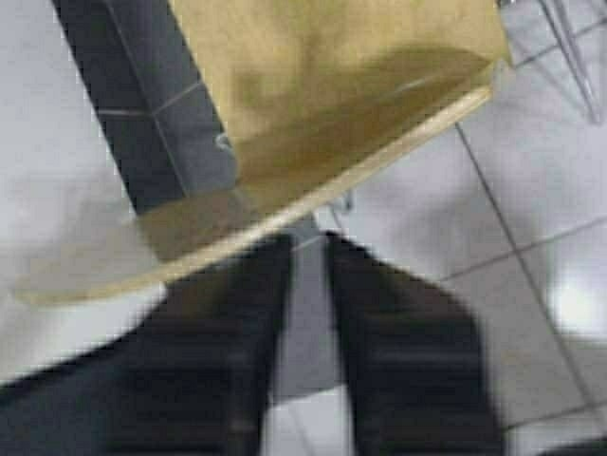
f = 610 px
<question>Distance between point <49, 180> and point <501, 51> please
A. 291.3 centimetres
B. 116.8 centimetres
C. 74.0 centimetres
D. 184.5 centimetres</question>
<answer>C</answer>
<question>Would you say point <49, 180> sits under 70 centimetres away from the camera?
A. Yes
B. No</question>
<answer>B</answer>
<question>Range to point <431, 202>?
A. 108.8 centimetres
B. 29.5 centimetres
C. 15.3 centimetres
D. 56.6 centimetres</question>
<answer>A</answer>
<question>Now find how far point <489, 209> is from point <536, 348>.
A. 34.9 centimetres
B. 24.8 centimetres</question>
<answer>B</answer>
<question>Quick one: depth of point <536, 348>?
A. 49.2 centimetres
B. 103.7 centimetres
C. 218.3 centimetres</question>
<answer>B</answer>
